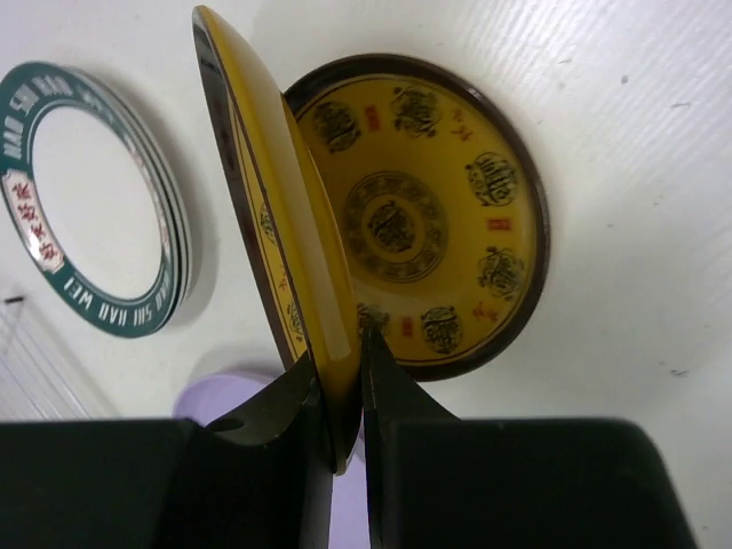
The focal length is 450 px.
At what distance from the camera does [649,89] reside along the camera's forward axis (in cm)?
15.3

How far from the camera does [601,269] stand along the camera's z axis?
18.1cm

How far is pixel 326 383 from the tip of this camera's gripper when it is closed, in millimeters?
52

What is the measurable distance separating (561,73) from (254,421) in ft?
0.52

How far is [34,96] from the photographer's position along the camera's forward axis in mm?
276

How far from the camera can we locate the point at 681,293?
170mm

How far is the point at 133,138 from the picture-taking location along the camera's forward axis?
24.4 centimetres

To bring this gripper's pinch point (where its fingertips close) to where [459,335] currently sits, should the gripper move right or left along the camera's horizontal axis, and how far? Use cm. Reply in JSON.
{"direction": "right", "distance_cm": 4.7}

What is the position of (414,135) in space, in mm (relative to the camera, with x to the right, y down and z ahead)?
(19, -59, 188)

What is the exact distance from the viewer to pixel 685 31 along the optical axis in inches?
5.63

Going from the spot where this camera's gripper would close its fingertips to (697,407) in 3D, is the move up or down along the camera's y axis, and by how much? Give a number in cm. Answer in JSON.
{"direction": "down", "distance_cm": 3.4}

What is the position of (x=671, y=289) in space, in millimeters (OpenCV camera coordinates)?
(116, 5, 172)

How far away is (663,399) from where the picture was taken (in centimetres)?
18.8

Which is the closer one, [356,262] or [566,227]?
[566,227]

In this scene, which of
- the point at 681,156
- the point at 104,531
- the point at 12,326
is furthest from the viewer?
the point at 12,326

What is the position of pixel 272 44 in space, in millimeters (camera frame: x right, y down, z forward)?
(-45, -111, 213)

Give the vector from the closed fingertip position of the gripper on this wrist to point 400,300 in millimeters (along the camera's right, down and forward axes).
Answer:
(21, -8, 74)

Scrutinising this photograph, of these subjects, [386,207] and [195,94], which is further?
[195,94]

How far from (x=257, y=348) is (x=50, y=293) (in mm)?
245

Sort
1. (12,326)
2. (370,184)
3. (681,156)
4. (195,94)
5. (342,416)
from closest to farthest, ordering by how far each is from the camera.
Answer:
(342,416)
(681,156)
(370,184)
(195,94)
(12,326)

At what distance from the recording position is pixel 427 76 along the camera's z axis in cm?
17.1

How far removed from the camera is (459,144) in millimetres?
180

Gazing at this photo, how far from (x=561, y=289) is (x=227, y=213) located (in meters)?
0.19

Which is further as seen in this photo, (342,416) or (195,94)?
(195,94)

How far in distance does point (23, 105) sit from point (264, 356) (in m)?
0.22

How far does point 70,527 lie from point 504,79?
18.5 cm

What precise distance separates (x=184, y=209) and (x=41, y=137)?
0.13m
